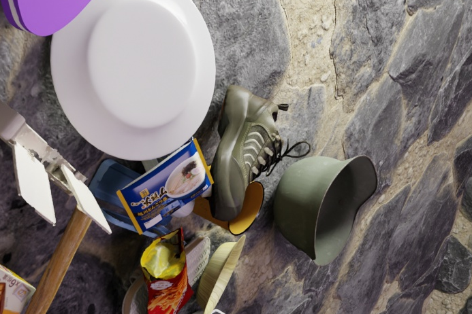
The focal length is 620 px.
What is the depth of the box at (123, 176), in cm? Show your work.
Edges: (102, 160), (157, 237)
Real span parallel to the image plane ≈ 14.3 cm
Span in pixels = √((157 − 102)² + (237 − 160)²) = 95 px
Distance = focal length × real span / span in pixels = 620 × 14.3 / 95 = 93.3 cm
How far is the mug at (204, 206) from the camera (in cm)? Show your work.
Edges: (192, 211), (264, 192)
Real span parallel to the image plane ≈ 12.8 cm
Span in pixels = √((264 − 192)² + (211 − 192)²) = 74 px
Distance = focal length × real span / span in pixels = 620 × 12.8 / 74 = 107.2 cm
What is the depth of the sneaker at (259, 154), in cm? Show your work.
Edges: (231, 84), (231, 220)
Real span parallel to the image plane ≈ 21.7 cm
Span in pixels = 220 − 84 = 136 px
Distance = focal length × real span / span in pixels = 620 × 21.7 / 136 = 98.9 cm
